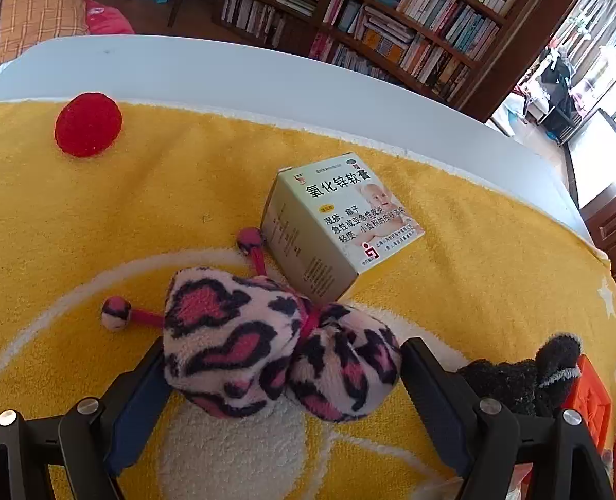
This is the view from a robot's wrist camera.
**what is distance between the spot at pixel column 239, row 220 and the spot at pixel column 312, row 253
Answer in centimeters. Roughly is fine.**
5

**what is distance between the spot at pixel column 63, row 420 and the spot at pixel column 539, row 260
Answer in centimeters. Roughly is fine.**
33

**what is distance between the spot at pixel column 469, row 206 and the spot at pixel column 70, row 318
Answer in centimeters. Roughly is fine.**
27

